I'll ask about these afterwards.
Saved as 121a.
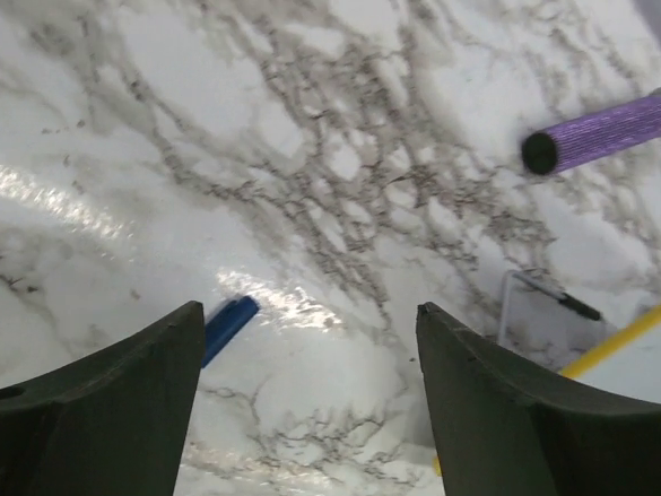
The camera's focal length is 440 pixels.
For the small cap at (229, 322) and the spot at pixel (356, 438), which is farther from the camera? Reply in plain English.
The spot at pixel (356, 438) is more distant.
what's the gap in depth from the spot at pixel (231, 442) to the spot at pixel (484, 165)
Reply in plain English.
Roughly 105 mm farther from the camera.
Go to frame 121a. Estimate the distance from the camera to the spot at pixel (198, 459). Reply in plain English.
222 mm or so.
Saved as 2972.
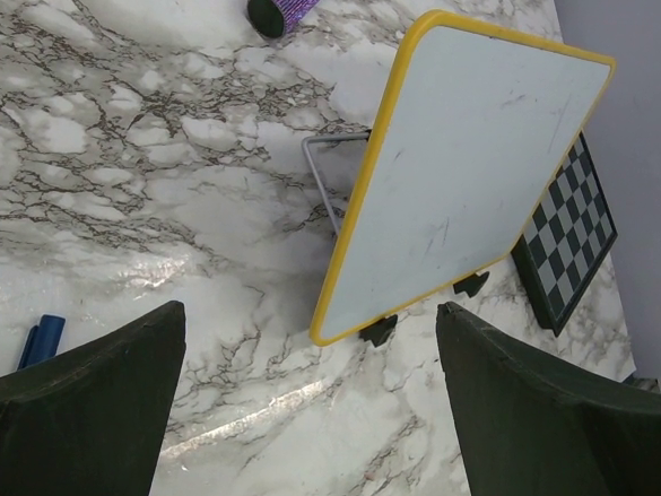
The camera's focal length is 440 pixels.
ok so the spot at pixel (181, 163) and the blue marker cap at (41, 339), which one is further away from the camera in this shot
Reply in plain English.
The spot at pixel (181, 163), I'd say.
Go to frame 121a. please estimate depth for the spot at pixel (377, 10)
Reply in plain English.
284 mm.
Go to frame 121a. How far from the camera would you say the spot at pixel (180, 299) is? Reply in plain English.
The depth is 219 mm.
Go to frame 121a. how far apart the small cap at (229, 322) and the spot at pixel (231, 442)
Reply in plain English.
roughly 66 mm
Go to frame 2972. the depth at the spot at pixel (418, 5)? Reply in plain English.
Depth: 505 mm.
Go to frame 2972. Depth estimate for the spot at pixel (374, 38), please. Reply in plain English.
It's 443 mm away.
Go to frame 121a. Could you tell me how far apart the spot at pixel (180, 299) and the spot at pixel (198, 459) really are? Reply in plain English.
Best guess: 82 mm.
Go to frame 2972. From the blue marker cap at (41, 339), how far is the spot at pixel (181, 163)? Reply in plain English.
Estimated: 133 mm.
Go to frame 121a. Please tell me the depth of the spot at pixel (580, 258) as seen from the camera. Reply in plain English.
About 407 mm from the camera.
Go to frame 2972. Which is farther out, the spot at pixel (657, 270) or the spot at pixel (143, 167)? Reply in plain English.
I think the spot at pixel (657, 270).
